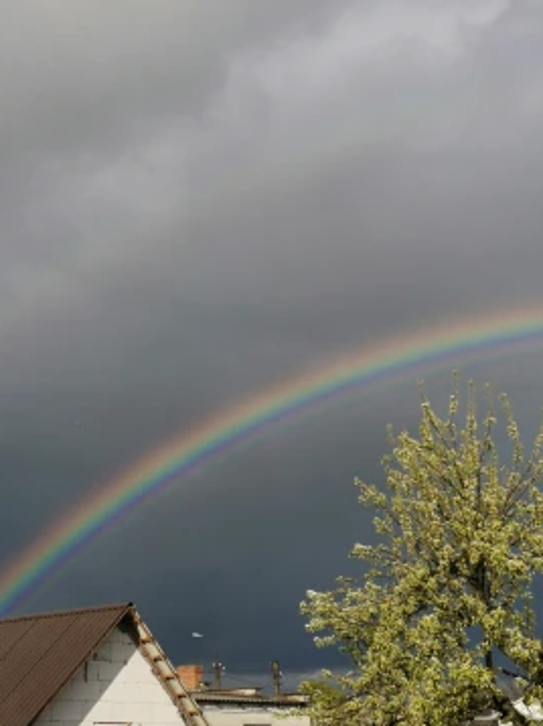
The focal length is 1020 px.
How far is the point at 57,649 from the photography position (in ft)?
90.5

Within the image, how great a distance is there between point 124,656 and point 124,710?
1.40 metres

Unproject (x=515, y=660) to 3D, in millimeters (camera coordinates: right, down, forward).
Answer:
(4161, 5114, 18162)

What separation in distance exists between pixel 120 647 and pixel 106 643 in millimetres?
579

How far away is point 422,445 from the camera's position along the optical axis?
21198 mm

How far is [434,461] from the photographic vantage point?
68.6 ft

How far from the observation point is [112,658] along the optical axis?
27.6 m

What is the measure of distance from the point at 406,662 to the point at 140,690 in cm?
1128

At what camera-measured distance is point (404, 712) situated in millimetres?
18749

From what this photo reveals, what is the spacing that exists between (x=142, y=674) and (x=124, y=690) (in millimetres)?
787

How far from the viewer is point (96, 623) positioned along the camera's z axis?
2772 centimetres

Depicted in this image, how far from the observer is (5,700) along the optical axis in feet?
86.3

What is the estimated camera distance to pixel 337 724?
65.8ft

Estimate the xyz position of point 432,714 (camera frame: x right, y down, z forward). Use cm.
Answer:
(272, 603, 1802)

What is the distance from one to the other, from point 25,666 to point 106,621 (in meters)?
2.57

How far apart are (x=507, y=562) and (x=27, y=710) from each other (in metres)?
13.3

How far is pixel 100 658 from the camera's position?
89.7ft

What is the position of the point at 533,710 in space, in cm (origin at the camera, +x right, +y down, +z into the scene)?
(531, 710, 2163)
